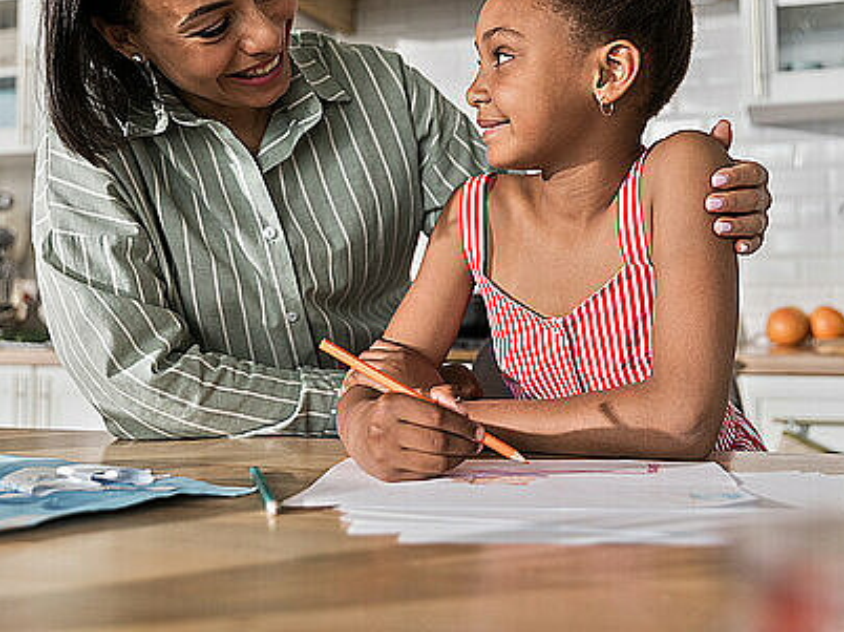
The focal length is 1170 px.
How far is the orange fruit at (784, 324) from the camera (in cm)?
268.6
